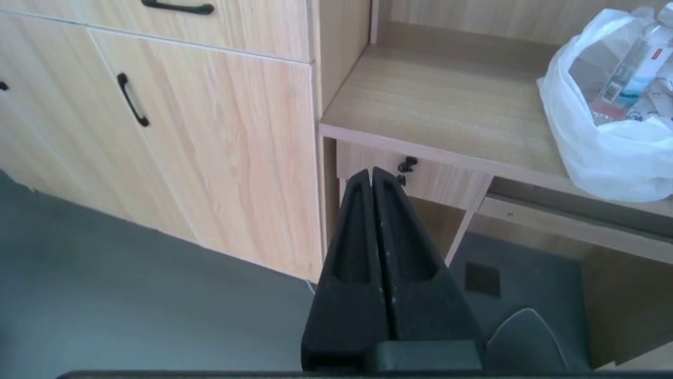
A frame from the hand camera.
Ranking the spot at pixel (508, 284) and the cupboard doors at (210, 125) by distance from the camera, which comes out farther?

The spot at pixel (508, 284).

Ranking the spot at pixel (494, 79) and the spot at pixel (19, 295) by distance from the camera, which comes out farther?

The spot at pixel (19, 295).

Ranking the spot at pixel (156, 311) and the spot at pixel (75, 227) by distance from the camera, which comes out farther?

The spot at pixel (75, 227).

